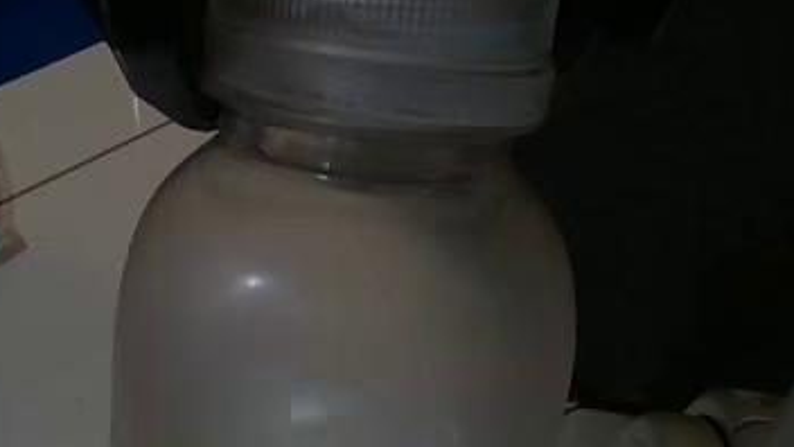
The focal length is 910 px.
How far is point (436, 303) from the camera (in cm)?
9.1
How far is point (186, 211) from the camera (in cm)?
9.5
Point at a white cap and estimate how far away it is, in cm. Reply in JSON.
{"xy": [348, 23], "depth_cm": 7.8}
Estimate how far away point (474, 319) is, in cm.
9.3
